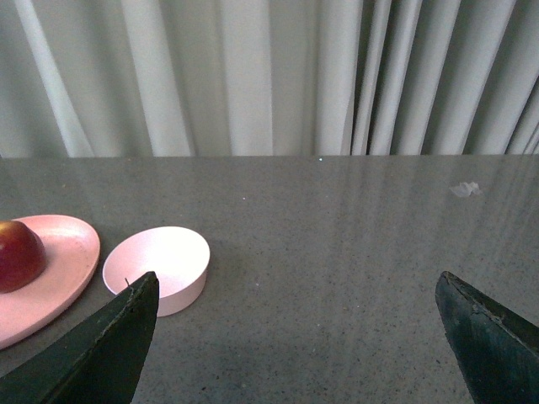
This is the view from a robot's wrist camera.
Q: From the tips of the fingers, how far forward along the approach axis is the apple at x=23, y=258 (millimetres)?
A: 236 millimetres
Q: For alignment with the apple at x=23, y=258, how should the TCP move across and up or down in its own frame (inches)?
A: Left by 12.0 inches / down by 7.3 inches
